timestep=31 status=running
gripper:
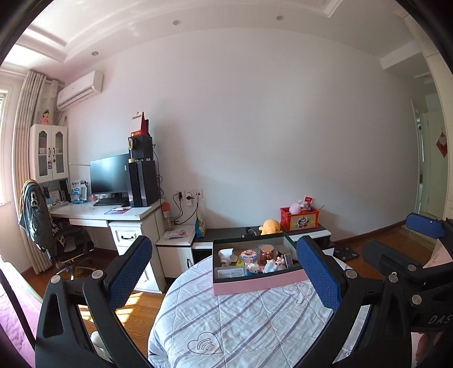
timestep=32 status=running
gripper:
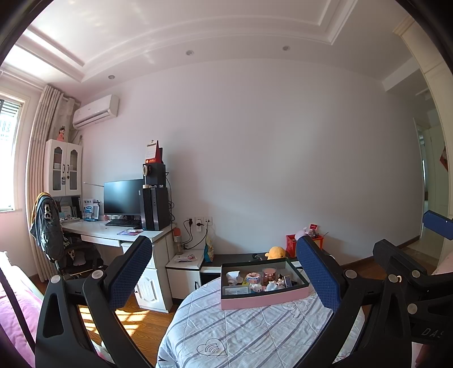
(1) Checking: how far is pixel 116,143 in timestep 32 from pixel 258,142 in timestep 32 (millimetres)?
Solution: 1661
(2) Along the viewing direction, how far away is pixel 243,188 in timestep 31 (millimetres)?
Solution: 1606
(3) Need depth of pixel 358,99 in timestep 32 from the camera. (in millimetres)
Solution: 1566
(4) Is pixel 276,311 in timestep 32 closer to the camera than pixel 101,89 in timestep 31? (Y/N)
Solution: Y.
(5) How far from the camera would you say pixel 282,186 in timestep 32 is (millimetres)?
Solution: 1641
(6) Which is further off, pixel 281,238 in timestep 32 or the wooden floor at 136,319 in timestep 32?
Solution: pixel 281,238 in timestep 32
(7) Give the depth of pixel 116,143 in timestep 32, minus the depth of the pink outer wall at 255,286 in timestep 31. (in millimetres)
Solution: 1396
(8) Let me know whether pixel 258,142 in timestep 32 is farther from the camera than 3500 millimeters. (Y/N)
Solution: N.
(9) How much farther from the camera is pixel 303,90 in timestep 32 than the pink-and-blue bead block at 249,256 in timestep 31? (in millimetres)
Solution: 1131
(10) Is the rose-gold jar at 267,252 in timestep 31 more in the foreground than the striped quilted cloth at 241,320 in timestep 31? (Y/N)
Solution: N.
